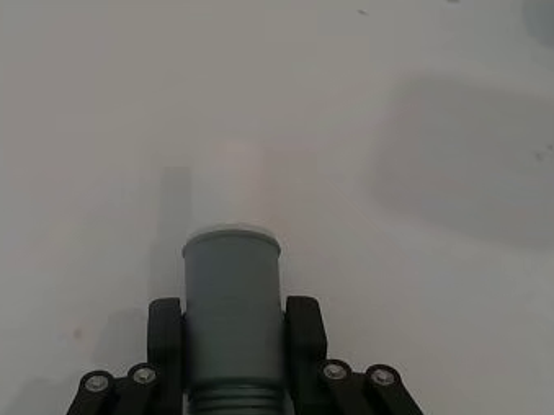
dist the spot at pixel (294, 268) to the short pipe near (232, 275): 26 mm
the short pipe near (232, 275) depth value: 160 mm
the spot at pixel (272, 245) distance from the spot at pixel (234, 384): 39 mm
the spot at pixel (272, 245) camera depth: 169 mm
